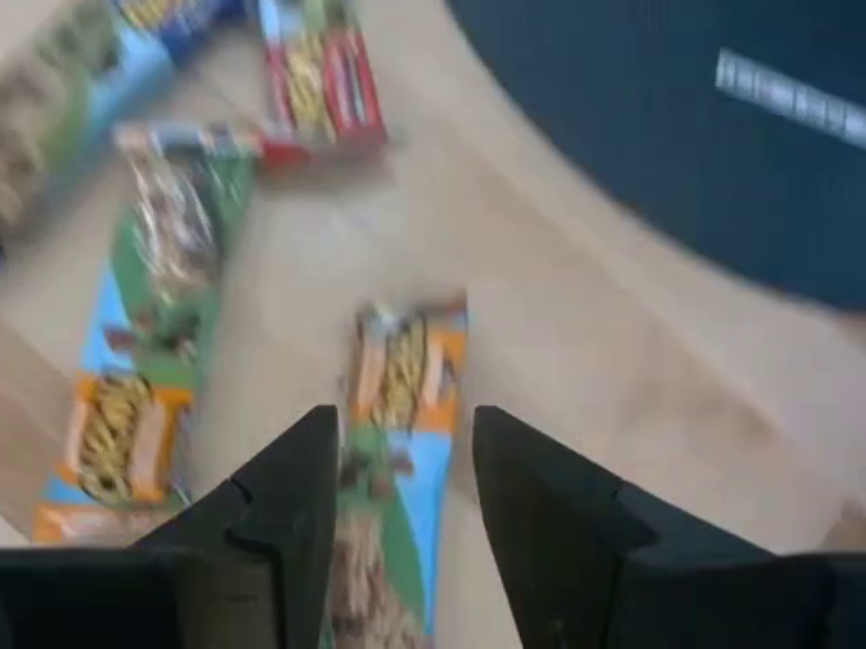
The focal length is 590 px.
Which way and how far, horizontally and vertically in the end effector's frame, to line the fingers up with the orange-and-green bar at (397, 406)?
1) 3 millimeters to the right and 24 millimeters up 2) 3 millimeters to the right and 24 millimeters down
2)
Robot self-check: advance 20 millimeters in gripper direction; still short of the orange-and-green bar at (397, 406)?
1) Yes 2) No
1)
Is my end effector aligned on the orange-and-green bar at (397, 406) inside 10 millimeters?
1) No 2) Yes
1)
